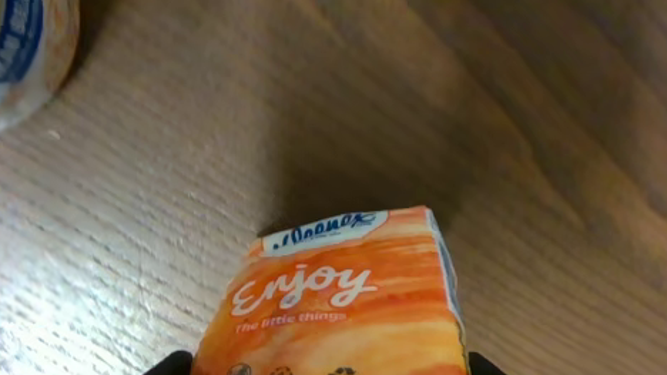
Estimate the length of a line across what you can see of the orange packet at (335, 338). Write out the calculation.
Physical span ≈ 4.8 cm
Edge pixels: (203, 338), (462, 338)
Span in pixels = 462 − 203 = 259 px
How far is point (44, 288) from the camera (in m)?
0.14
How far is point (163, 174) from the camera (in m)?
0.14
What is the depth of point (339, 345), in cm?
7.5
